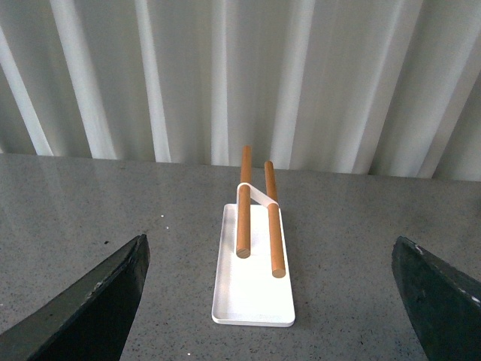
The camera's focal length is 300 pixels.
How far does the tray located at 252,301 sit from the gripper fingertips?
around 33.0 centimetres

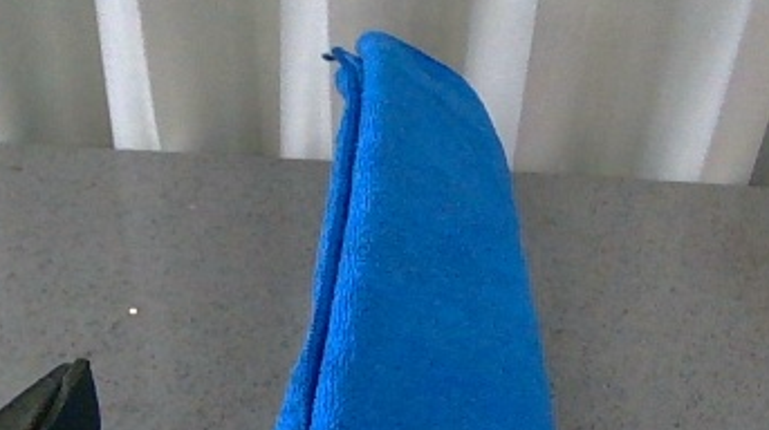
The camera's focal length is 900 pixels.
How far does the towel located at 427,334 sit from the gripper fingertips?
around 22.6 centimetres

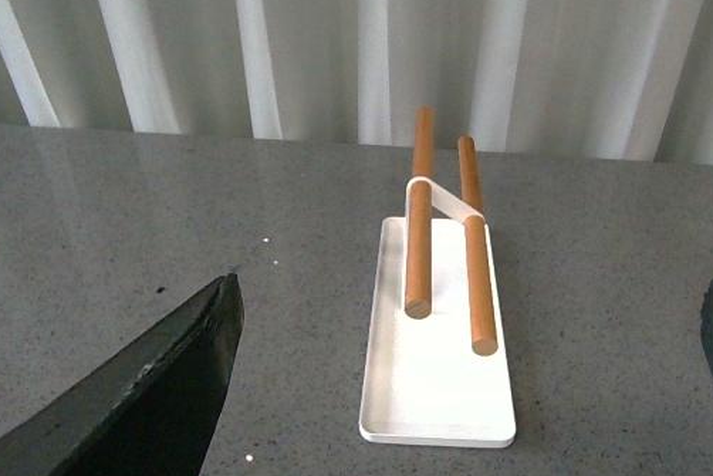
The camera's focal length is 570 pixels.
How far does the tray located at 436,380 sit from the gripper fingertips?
around 34.4 centimetres

